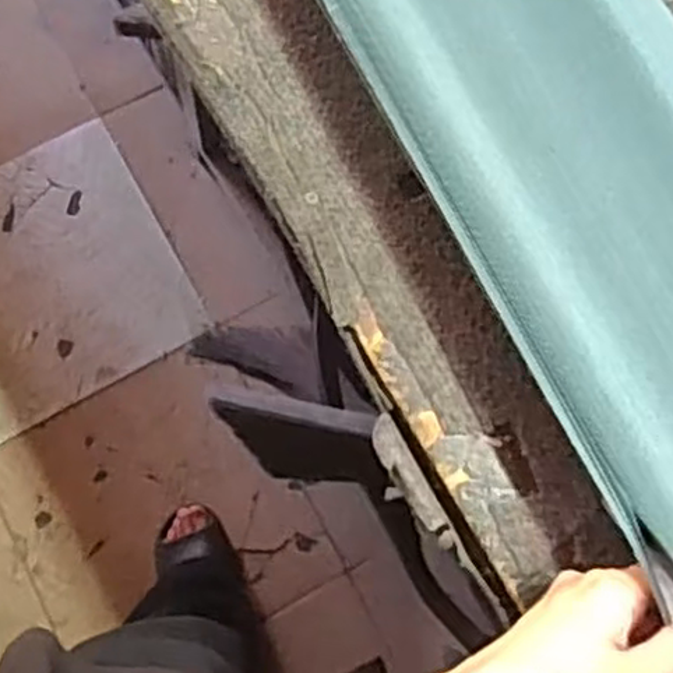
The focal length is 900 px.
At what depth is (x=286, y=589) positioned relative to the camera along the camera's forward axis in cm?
129.7

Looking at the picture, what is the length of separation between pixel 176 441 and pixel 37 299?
0.307 m

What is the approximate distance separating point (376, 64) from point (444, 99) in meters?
0.037

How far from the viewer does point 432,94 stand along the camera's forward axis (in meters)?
0.424

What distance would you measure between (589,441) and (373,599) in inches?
37.02

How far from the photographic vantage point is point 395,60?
1.395 ft

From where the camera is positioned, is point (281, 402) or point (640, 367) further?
point (281, 402)

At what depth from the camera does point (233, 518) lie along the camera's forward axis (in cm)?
130.0

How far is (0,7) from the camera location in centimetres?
138.4

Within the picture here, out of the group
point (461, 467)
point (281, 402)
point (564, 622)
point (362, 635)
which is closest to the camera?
point (564, 622)

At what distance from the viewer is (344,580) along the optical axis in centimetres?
129.8

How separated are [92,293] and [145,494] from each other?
0.314m

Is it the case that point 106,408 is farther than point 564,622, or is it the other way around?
point 106,408

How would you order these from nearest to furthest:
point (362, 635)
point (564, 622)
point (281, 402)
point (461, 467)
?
1. point (564, 622)
2. point (461, 467)
3. point (281, 402)
4. point (362, 635)

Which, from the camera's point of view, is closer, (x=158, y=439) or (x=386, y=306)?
(x=386, y=306)

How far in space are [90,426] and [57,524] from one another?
14.2 cm

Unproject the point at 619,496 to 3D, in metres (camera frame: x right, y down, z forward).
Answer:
(0.117, 0.066, 0.401)

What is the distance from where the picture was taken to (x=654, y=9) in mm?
443

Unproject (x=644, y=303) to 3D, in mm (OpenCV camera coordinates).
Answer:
(137, -16, 422)

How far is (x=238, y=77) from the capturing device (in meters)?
0.465

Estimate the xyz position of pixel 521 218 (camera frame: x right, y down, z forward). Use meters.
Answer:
(0.084, -0.056, 0.421)

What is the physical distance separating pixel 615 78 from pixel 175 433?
988mm

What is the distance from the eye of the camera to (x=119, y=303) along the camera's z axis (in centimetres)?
134.5
